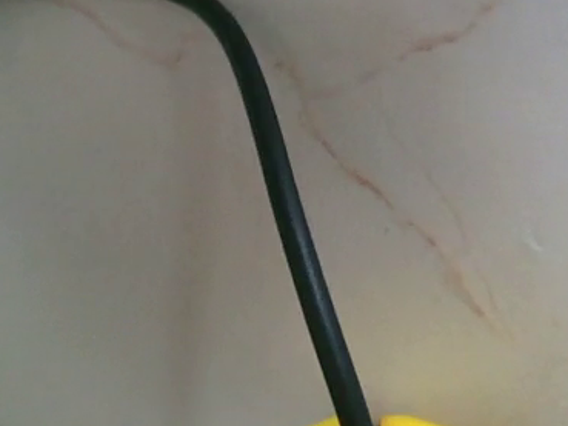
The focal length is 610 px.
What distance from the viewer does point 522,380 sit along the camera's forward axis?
7.8cm

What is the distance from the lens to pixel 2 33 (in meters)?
0.092

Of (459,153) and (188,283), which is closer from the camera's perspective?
(459,153)

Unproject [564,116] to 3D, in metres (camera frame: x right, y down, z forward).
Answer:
(0.032, -0.011, 0.066)

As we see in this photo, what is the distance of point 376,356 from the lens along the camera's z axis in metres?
0.086

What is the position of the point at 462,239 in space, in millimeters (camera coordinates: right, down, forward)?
(23, 3, 75)

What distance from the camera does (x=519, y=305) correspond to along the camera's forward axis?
75 mm

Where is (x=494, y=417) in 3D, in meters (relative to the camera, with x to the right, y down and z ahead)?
(0.030, 0.029, 0.081)

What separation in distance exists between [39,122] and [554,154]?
0.073 meters

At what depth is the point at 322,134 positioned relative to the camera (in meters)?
0.078

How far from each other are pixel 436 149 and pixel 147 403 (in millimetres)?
66

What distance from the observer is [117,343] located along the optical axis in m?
0.104

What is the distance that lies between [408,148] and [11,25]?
59 mm

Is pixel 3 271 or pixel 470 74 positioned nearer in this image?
pixel 470 74

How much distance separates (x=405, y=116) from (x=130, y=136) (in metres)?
0.040

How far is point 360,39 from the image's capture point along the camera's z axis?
0.072 metres

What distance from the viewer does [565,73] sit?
2.53 inches

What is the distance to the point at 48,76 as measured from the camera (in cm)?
9.2

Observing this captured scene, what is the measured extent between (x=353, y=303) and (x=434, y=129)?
0.027m
